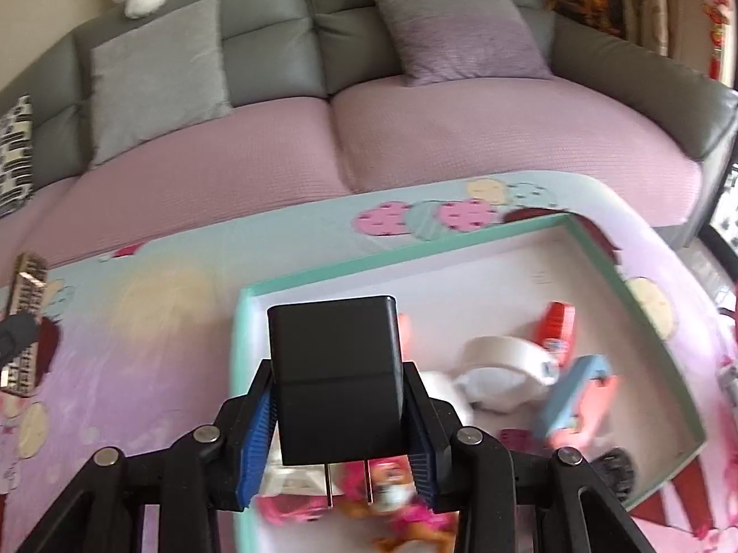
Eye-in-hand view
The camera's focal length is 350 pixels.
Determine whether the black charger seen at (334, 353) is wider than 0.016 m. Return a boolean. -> true
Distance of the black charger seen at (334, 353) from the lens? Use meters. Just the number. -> 0.102
